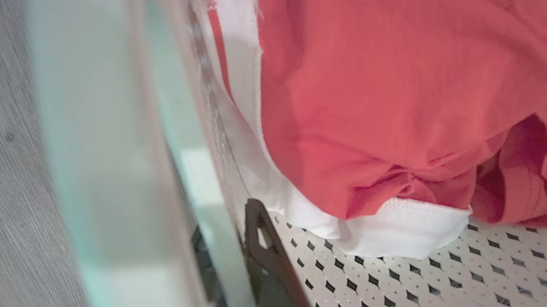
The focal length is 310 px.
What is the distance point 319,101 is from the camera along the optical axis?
0.135m

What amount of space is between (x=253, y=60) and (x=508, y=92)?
4.51 inches

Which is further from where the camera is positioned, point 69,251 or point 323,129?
point 69,251

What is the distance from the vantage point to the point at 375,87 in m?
0.141

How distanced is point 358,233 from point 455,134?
0.078m

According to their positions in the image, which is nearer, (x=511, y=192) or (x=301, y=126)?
(x=301, y=126)

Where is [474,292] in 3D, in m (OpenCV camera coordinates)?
(0.121, 0.084, 0.192)

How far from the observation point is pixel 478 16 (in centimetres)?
13.5

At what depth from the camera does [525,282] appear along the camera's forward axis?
194mm

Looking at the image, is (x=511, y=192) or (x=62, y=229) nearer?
(x=511, y=192)

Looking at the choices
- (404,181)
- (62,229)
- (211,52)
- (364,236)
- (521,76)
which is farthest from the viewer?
(62,229)

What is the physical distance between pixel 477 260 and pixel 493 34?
14.3 cm

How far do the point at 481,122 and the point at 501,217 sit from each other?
3.62 inches

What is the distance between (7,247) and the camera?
0.351 metres

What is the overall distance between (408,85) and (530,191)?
12.1 cm

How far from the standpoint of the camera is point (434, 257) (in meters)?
0.208

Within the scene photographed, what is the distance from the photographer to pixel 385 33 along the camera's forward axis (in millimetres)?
134

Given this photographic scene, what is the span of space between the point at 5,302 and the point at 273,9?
498 millimetres

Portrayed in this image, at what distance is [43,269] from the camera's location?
0.365 m

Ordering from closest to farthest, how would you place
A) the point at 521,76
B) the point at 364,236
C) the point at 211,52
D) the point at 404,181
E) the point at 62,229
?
the point at 211,52 → the point at 521,76 → the point at 404,181 → the point at 364,236 → the point at 62,229

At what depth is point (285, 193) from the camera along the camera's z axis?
0.164m

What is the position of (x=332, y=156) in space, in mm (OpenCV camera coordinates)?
(28, 2, 152)

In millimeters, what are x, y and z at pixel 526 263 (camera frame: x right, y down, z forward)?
(159, 70, 202)
